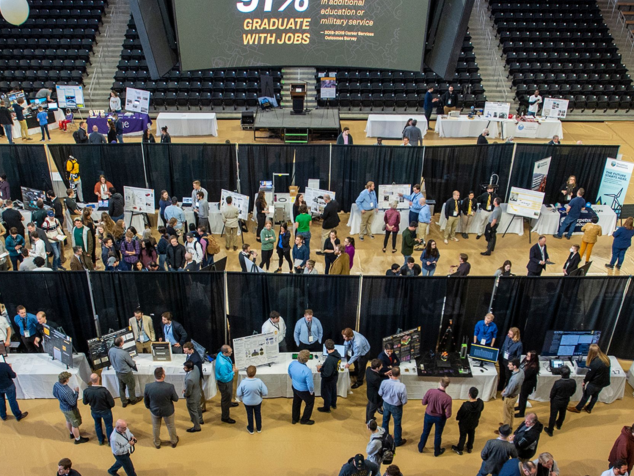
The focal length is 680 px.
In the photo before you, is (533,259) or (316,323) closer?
(316,323)

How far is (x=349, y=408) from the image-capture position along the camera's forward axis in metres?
11.1

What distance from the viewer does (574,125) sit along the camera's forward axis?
2587 cm

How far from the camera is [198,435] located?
10417 millimetres

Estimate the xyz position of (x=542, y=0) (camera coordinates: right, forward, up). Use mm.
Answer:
(9475, 30225, 9833)

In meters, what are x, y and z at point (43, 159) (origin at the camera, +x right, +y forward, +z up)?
(-6.90, 17.21, 1.91)

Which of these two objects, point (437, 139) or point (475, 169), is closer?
point (475, 169)

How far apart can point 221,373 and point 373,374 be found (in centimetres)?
236

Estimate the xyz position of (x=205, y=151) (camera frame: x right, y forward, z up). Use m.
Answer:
(-2.81, 17.30, 2.10)

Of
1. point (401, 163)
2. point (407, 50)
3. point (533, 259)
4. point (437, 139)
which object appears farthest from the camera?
point (437, 139)

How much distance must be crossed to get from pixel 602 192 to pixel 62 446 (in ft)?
44.5

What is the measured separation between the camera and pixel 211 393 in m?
11.3

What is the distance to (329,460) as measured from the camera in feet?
32.4

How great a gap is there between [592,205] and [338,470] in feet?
35.0

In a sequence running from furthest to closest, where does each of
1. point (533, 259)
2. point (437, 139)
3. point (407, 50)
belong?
point (437, 139) > point (533, 259) > point (407, 50)

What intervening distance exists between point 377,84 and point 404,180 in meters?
9.82

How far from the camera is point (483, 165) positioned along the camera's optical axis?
691 inches

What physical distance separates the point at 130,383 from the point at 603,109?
72.5ft

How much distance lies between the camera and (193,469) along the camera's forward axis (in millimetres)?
9672

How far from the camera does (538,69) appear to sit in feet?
89.7

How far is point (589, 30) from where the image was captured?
2925cm

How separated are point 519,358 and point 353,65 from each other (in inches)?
209

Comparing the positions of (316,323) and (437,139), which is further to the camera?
(437,139)
